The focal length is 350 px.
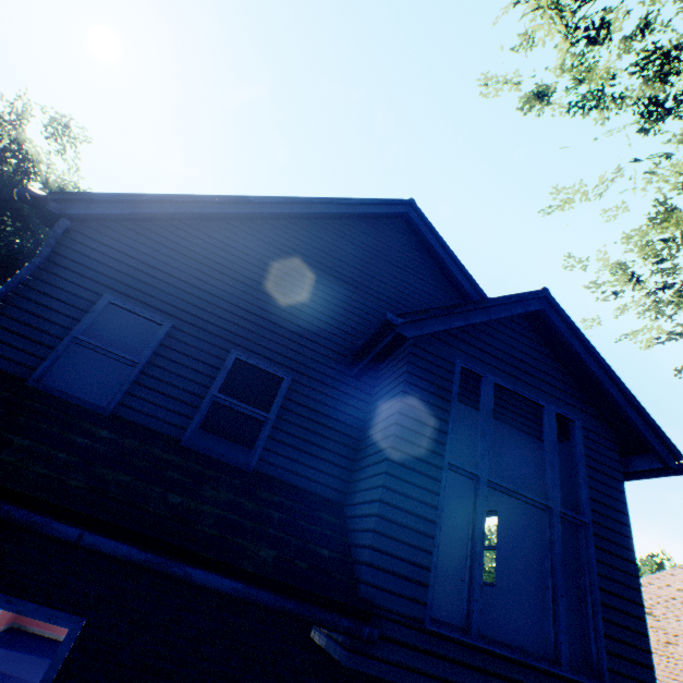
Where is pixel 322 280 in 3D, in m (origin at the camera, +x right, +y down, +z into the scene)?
(-0.36, -1.20, 6.86)

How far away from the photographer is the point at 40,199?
16.4 ft

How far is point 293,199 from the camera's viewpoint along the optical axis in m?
6.87

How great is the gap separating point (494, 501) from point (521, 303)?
17.2ft

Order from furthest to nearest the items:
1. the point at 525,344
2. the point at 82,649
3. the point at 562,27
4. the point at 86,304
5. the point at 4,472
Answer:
1. the point at 562,27
2. the point at 525,344
3. the point at 86,304
4. the point at 82,649
5. the point at 4,472

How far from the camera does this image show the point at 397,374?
5.42 metres

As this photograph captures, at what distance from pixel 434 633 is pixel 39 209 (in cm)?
756

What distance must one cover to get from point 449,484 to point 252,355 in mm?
7811

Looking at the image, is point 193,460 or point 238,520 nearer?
point 238,520

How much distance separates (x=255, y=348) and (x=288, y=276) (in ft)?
5.48

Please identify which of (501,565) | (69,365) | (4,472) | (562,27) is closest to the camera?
(4,472)

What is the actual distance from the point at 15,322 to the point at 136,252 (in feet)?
6.26

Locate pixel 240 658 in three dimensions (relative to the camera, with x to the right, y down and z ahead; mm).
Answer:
(-1143, 3580, 3905)

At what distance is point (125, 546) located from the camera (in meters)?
2.88

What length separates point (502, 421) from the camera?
688 centimetres

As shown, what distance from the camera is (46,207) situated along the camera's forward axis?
5.08 metres

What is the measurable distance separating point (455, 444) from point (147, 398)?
30.0 feet

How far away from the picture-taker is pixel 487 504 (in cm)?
865

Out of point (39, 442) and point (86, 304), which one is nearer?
point (39, 442)

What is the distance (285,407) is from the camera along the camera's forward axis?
5.42 m

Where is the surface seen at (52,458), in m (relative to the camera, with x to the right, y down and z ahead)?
(-2.87, 1.16, 3.44)

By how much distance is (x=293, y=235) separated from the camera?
712cm
